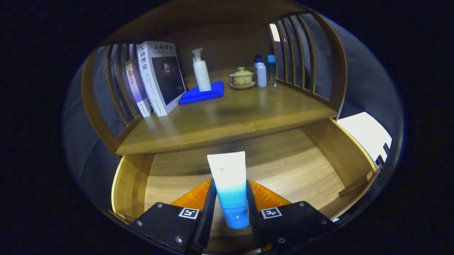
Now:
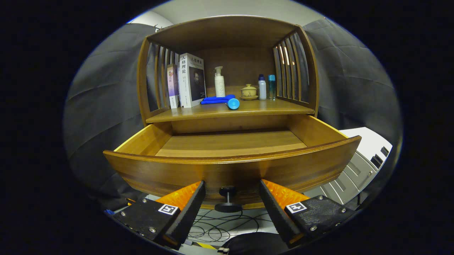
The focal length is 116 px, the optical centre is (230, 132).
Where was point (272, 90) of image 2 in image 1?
[272, 73]
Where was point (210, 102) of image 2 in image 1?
[192, 100]
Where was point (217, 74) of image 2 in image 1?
[197, 59]
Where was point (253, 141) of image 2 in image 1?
[261, 153]
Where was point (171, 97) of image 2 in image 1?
[139, 103]
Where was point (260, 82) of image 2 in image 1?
[257, 65]
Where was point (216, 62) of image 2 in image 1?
[193, 43]
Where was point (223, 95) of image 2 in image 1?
[208, 86]
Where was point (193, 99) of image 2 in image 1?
[167, 102]
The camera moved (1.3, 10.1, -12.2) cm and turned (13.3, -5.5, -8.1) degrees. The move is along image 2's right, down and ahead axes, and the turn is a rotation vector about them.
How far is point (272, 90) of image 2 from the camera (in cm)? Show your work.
Match in image 1: (272, 73)
Lens distortion: too large to triangulate
Depth by eye ≈ 49.6 cm
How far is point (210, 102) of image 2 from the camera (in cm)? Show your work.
Match in image 1: (192, 100)
Lens distortion: too large to triangulate
Depth by eye ≈ 46.8 cm
